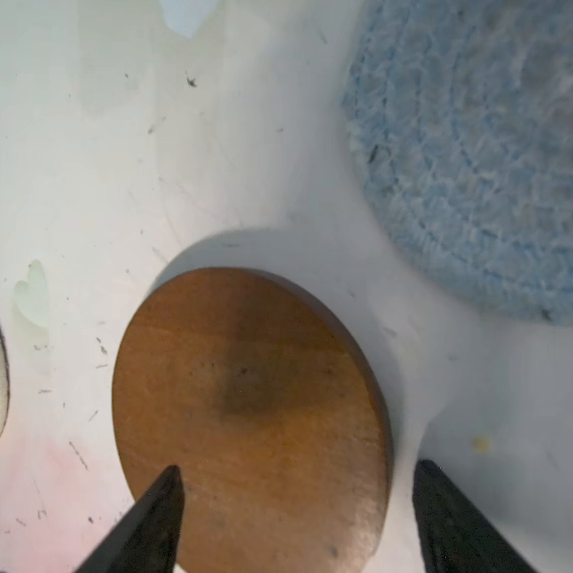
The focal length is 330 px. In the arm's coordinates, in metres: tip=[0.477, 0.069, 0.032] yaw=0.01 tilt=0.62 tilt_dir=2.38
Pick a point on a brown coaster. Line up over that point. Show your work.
Brown coaster: at (247, 379)
Where the gripper would land: (301, 467)
Offset right in the image ≈ -0.019 m
Offset up in the image ≈ 0.022 m
Image right, in the arm's axes = (cos(yaw), sin(yaw)) = (cos(0.01), sin(0.01)) = (1.000, 0.010)
Image up, in the arm's axes = (-sin(yaw), cos(yaw)) = (-0.010, 1.000)
Move = offset right × image right + offset up × image up = -0.019 × (1.000, 0.010) + 0.022 × (-0.010, 1.000) = (-0.019, 0.022) m
Target = tip + move = (0.477, 0.069) + (-0.019, 0.022) = (0.458, 0.091) m
Distance to move = √((-0.019)² + 0.022²) = 0.029 m
Lined up to begin with (within 0.02 m)? 0.029 ≥ 0.02, so no
